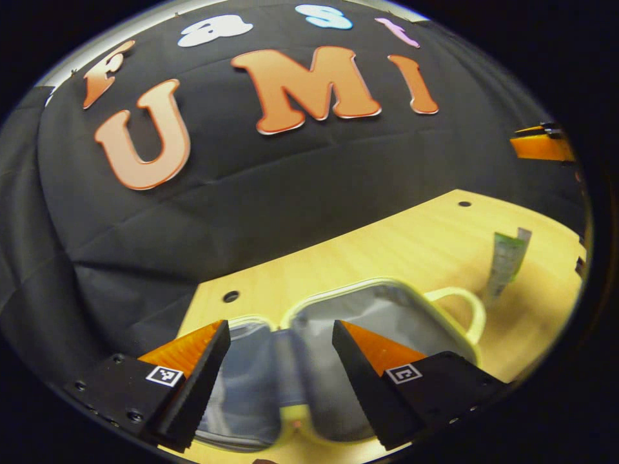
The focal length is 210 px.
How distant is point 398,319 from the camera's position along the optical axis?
0.306 meters

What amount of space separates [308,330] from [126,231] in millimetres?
601

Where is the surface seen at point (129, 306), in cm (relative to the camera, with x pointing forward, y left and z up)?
(47.5, 62.2, -30.4)

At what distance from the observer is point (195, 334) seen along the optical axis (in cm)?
10.2

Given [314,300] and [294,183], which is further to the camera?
[294,183]

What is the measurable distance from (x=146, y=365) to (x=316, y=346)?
0.307 metres

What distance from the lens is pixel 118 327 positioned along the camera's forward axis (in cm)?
42.3

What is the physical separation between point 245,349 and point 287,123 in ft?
1.896

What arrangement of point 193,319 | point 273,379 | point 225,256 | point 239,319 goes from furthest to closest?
1. point 225,256
2. point 193,319
3. point 239,319
4. point 273,379

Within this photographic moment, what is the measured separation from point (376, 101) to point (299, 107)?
0.819ft

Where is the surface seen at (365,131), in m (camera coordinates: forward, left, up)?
(0.528, -0.175, 0.334)

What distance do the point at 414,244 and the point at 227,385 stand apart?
0.570 m

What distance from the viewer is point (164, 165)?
0.414 metres

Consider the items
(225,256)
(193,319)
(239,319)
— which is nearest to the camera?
(239,319)

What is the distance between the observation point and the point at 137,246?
47.5 centimetres

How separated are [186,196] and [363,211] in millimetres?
542

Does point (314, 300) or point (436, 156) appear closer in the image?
point (314, 300)

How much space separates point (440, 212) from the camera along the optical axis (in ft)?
2.097

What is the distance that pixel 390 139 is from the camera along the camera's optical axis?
1.836 feet

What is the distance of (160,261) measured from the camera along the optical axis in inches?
20.74

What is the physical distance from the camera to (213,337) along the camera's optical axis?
103mm

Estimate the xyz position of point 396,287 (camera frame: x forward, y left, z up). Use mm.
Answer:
(331, -156, -109)

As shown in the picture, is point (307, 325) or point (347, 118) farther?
point (347, 118)
